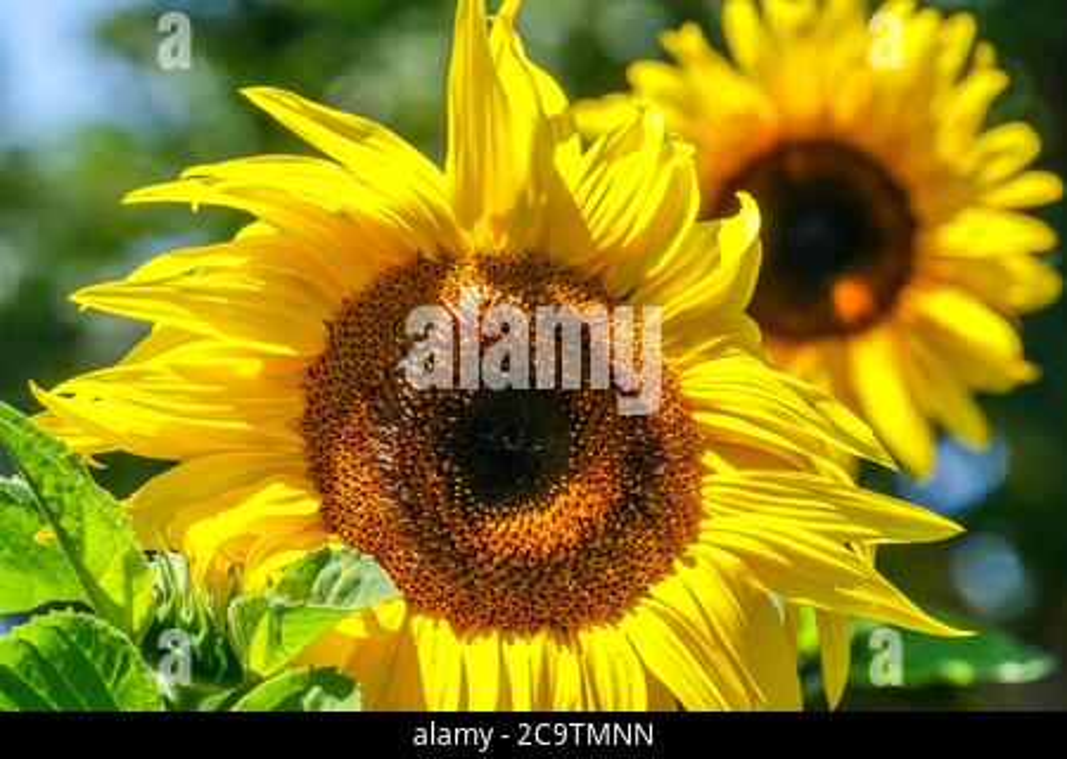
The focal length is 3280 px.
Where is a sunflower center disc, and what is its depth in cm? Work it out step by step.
Position in the image: (494, 466)
Endpoints: (323, 352), (669, 570)
Size in pixels = √((669 - 323)² + (570 - 352)²) = 409 px
True size ≈ 10.7 cm
Distance = focal length · true size / size in pixels = 3280 · 10.7 / 409 = 85.8 cm
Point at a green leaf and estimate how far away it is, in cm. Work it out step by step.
Position in the image: (954, 658)
Endpoints: (852, 655), (1053, 658)
Size in pixels = √((1053 - 852)² + (658 - 655)²) = 201 px
True size ≈ 6.1 cm
Distance = focal length · true size / size in pixels = 3280 · 6.1 / 201 = 99.5 cm
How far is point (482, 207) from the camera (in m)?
0.865
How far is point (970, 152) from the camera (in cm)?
130.5
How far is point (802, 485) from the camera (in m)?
0.849
